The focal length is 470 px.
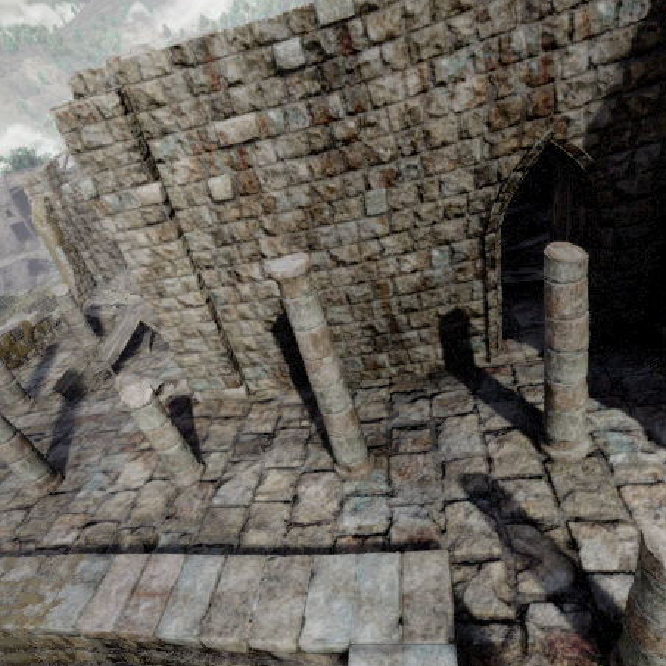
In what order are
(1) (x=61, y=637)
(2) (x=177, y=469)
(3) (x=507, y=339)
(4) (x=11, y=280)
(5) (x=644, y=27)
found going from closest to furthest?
(1) (x=61, y=637), (5) (x=644, y=27), (2) (x=177, y=469), (3) (x=507, y=339), (4) (x=11, y=280)

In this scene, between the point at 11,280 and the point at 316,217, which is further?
the point at 11,280

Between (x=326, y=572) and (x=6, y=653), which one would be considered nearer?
(x=326, y=572)

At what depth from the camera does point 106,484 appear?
958cm

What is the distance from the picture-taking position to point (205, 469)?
922cm

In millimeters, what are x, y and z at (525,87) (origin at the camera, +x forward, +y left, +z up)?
(7692, -2955, 3717)

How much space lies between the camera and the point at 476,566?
6076mm

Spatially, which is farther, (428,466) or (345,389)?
(428,466)

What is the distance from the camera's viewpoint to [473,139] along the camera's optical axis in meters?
8.14

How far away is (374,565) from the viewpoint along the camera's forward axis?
6.11 m

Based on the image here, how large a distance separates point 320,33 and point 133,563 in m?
8.75

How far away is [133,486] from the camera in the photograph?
9.29 metres

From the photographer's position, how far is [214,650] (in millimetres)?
6013

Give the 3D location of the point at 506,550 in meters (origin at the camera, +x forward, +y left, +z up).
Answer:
(6.18, -2.37, -2.98)

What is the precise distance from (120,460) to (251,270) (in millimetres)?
5134

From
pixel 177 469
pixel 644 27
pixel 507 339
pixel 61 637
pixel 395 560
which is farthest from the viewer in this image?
pixel 507 339

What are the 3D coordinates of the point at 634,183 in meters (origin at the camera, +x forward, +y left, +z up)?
(8.08, -4.96, 2.41)

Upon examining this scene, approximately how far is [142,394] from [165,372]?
5.38m

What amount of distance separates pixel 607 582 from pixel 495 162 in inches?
257

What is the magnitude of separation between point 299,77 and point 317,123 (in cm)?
70

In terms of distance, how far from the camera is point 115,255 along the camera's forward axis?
2089cm

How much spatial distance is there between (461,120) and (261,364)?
636 centimetres

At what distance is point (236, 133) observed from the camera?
27.6 ft
